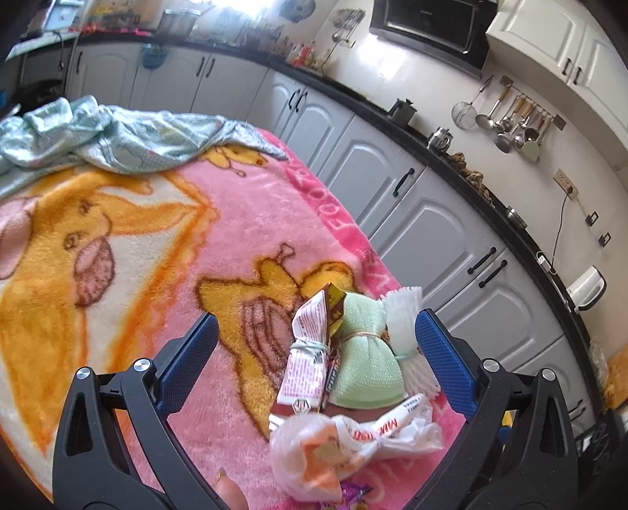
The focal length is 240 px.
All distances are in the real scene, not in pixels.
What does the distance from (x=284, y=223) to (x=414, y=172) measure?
640 millimetres

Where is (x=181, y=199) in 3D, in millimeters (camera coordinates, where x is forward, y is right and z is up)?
(273, -169, 64)

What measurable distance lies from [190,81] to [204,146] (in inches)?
44.94

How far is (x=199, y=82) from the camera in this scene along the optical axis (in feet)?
3.461

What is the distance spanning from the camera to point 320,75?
1113 mm

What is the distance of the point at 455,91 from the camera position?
0.993 meters

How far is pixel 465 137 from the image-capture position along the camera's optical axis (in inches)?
40.69

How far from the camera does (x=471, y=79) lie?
2.930 ft

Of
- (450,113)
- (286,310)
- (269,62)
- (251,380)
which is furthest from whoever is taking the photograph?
(269,62)

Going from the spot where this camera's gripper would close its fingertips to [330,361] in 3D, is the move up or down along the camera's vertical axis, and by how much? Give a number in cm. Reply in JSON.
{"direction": "down", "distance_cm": 6.0}

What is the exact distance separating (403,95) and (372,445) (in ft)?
5.444

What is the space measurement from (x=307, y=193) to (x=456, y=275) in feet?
1.991

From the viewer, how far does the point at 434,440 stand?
0.155 meters

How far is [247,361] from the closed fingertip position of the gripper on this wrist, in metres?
0.098

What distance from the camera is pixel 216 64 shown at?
103.0cm

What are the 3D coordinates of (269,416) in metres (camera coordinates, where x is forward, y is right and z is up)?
(0.157, -0.035, -0.133)

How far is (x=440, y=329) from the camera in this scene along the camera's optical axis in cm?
8.9

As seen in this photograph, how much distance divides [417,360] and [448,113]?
1401 mm

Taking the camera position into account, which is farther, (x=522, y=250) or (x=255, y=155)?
(x=522, y=250)

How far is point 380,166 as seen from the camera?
875 millimetres

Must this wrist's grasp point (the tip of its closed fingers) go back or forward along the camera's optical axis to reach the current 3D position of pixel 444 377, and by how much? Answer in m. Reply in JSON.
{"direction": "back", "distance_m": 0.055}

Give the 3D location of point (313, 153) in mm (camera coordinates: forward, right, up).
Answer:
(1113, -4, 469)

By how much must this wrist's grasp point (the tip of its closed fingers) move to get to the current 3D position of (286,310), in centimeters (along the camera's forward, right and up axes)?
(11.1, -2.8, -2.8)

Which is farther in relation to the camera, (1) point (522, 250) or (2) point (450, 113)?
(2) point (450, 113)

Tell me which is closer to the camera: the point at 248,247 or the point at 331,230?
the point at 248,247

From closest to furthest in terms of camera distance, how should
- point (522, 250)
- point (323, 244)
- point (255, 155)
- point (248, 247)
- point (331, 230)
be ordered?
1. point (248, 247)
2. point (323, 244)
3. point (331, 230)
4. point (255, 155)
5. point (522, 250)

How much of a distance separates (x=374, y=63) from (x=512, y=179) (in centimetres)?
120.4
